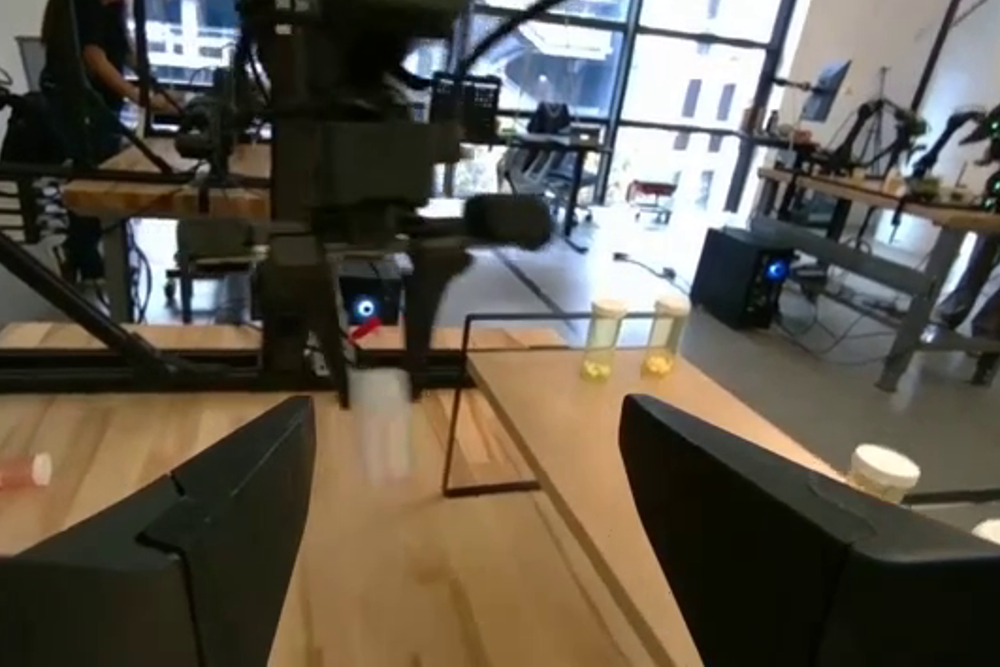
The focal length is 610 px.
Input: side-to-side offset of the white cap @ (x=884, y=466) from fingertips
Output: 20.6 centimeters to the right, more or less.
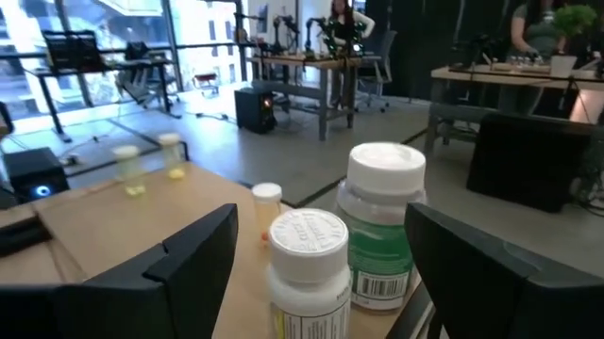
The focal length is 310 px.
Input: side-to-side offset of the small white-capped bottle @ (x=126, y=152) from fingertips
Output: 22.1 centimeters to the left, more or less.
